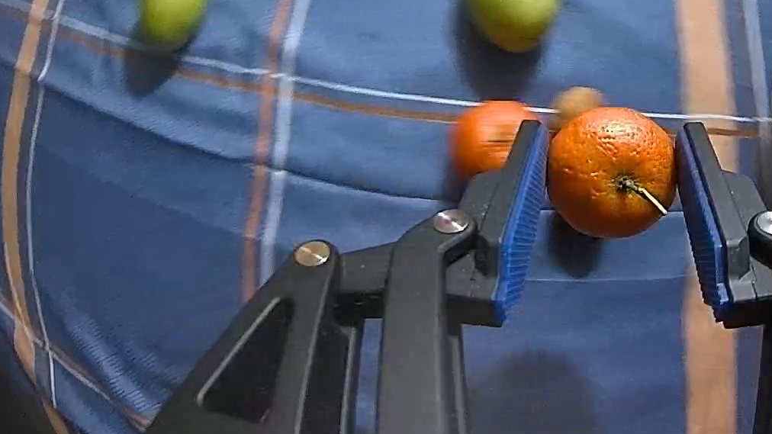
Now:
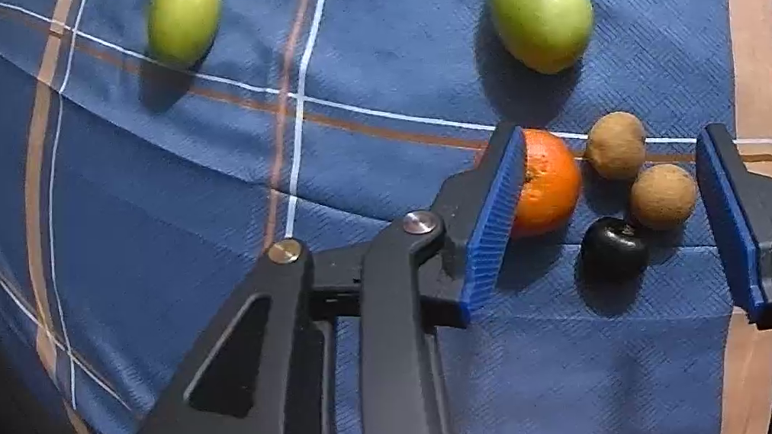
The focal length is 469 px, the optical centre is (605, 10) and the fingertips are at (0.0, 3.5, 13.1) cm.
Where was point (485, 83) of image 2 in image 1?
[457, 62]
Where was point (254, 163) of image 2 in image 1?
[240, 141]
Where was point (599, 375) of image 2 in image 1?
[573, 334]
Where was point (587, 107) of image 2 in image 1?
[551, 83]
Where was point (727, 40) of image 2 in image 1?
[677, 26]
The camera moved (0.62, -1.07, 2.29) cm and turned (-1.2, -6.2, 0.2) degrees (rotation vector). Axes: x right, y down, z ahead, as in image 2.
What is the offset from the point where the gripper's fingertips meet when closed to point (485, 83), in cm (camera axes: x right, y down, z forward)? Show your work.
Match in image 1: (457, 62)
Lens distortion: small
Without the rotation = (457, 62) rotated by (1.2, 6.2, -0.2) degrees = (512, 51)
Disparity in y = 51 - 83 = -32 px
Pixels from centre = 51 - 10 = 41 px
Depth = (focal length * move down - pixels from centre * move ahead) / disparity = (469 * (-1.07) - 41 * 2.29) / (-32) = (-501.83 - 93.89) / (-32) = -595.72 / (-32) = 18.6 cm
Right of the camera: about -4.9 cm
Down from the camera: about 3.0 cm
Offset = (right, down, depth) - fingertips = (-4.9, 3.0, 18.6) - (0.0, 3.5, 13.1) = (-4.9, -0.5, 5.5) cm
Is that point where the fingertips would close? no
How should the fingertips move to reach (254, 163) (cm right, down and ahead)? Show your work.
Match in image 1: (240, 141)
Lens distortion: noticeable, but triangulation still works here
Without the rotation = (240, 141) rotated by (1.2, 6.2, -0.2) degrees = (317, 123)
Disparity in x = 317 - 254 = 63 px
Pixels from centre = 317 - 605 = -288 px
Depth = (focal length * move right - pixels from centre * move ahead) / disparity = (469 * 0.62 - (-288) * 2.29) / 63 = (290.78 - (-659.52)) / 63 = 950.3 / 63 = 15.1 cm
Right of the camera: about -15.0 cm
Down from the camera: about 6.6 cm
Offset = (right, down, depth) - fingertips = (-15.0, 6.6, 15.1) - (0.0, 3.5, 13.1) = (-15.0, 3.1, 2.0) cm
Is that point where the fingertips would close? no
